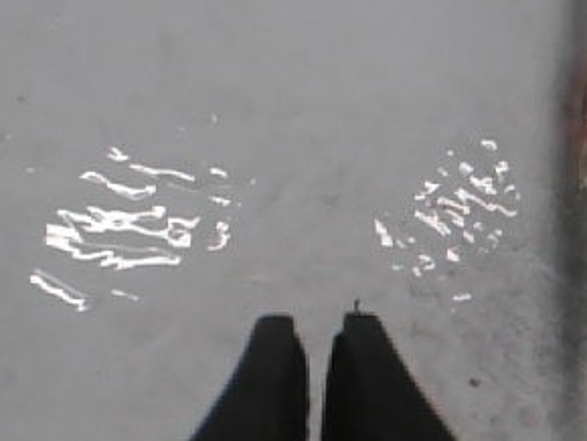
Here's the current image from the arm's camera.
**Question:** Can you measure pixel (341, 213) to pixel (367, 193) in centimetres?
**Answer:** 0.8

**Question:** For the log: distance between pixel (413, 209) and pixel (13, 144) in centimetres?
**Answer:** 9.6

**Question:** What distance is pixel (391, 57) from the camera at in centimetres?
**Answer:** 23.5

**Question:** How far away does pixel (45, 19) sit from the point where this was shot in centimetres?
**Answer:** 19.7

**Question:** Can you tell how far pixel (13, 144) is from the camera in centimetres?
**Answer:** 19.7

